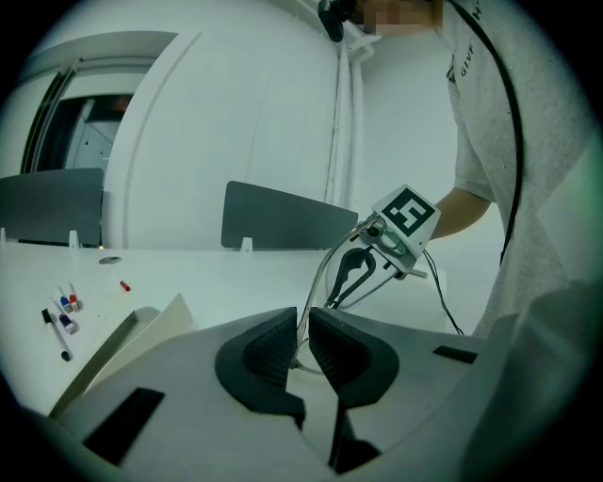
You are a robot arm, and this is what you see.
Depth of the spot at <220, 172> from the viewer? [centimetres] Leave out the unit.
51.6
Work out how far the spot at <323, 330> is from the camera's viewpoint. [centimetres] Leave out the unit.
8.1
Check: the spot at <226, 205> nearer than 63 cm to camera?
Yep
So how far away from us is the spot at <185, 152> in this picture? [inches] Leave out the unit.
16.3
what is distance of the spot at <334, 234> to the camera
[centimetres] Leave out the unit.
81.7
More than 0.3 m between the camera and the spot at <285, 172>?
Yep
